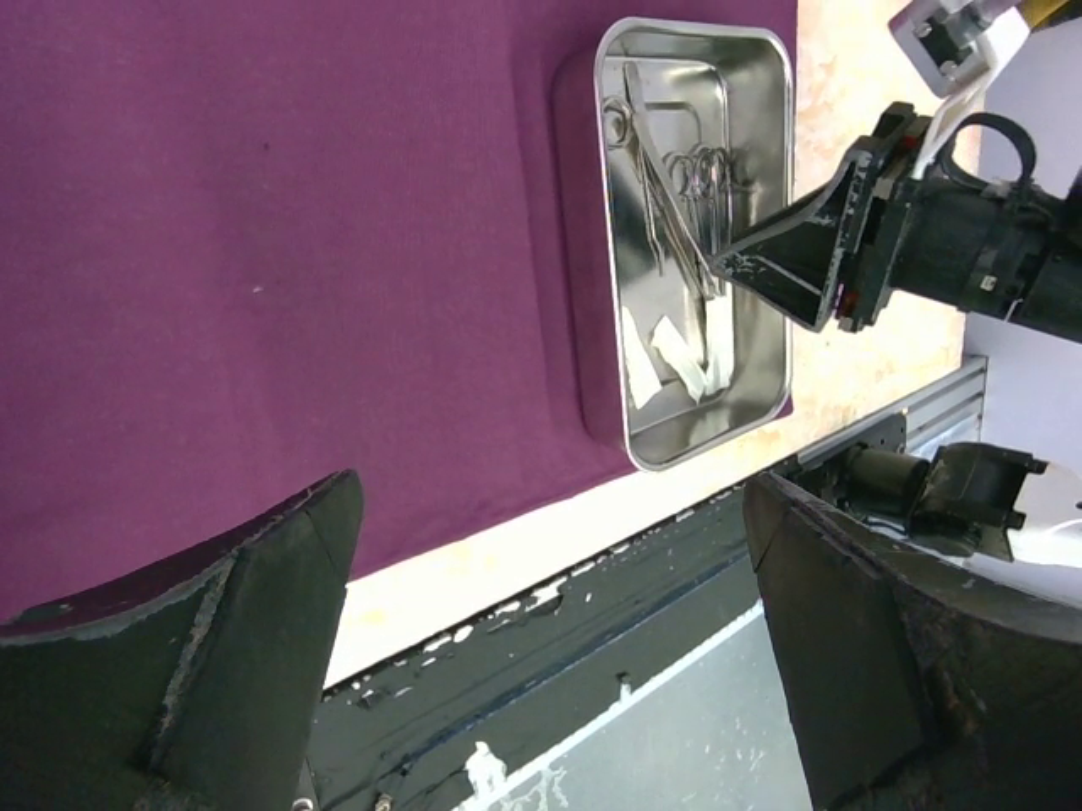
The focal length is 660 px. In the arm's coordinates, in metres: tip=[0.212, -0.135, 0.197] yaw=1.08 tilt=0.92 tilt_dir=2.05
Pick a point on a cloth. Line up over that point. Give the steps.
Cloth: at (283, 228)
Where the gripper would land: (312, 399)
Gap right in the picture ≈ -0.009 m
Gap up in the picture ≈ 0.074 m
Picture right, in the arm's axes = (cos(yaw), sin(yaw)) = (cos(1.08), sin(1.08)) = (0.471, 0.882)
Picture up, in the arm's axes = (-sin(yaw), cos(yaw)) = (-0.882, 0.471)
Move = gap right × picture right + gap up × picture up = -0.009 × (0.471, 0.882) + 0.074 × (-0.882, 0.471) = (-0.070, 0.027) m
New position = tip + move = (0.212, -0.135) + (-0.070, 0.027) = (0.142, -0.108) m
Distance to move = √((-0.070)² + 0.027²) = 0.075 m
Lined up to begin with (within 0.02 m)? 0.075 ≥ 0.02, so no
